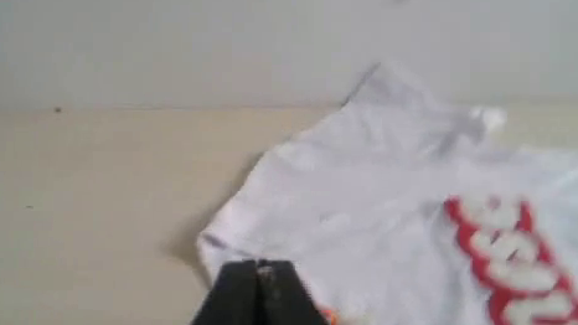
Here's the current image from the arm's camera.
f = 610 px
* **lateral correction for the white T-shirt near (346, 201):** right
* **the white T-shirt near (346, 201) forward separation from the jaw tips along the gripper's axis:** 38 cm
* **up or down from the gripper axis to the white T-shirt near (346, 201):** down
